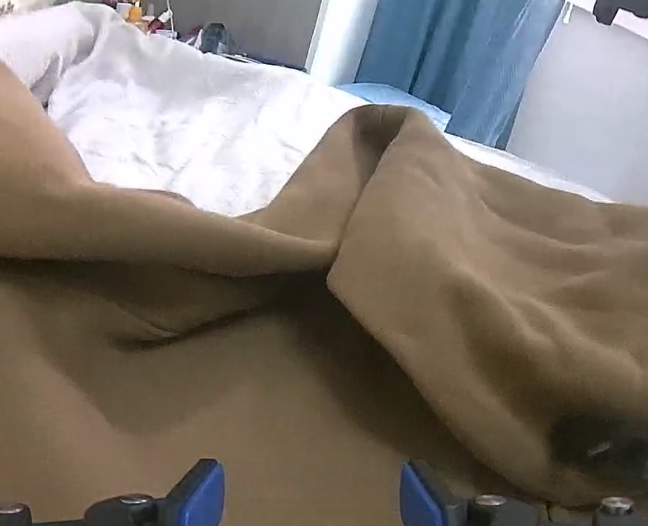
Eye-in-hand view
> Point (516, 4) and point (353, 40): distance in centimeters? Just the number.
63.7
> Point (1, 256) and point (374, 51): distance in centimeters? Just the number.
210.7
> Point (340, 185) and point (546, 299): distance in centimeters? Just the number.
15.5
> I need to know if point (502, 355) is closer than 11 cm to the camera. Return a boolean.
False
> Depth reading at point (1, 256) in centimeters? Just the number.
23.9
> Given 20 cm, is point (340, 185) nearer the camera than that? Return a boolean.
False
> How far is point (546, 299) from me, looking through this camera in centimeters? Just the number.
26.1
